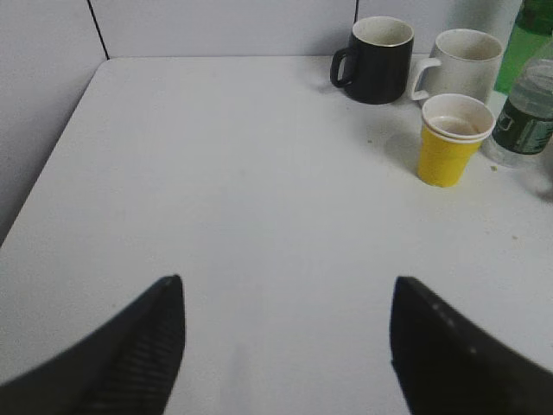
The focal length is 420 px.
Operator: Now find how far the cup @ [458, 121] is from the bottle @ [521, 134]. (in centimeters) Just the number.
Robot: 6.8
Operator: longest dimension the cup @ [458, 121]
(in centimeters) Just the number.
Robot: 9.8
